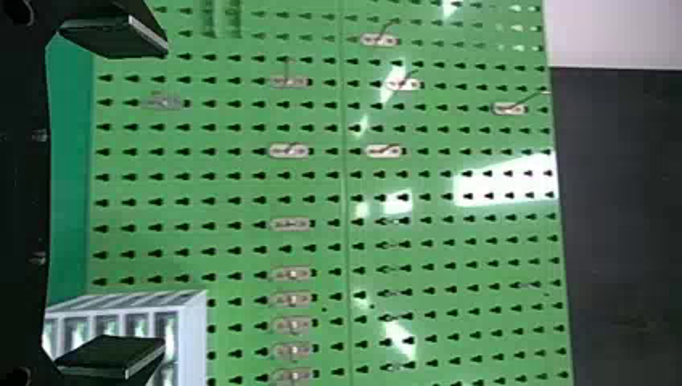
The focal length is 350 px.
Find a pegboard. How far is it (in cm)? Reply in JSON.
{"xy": [417, 190], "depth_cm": 74.5}
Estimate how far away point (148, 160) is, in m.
0.678
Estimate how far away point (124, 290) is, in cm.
65.0
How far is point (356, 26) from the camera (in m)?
0.763
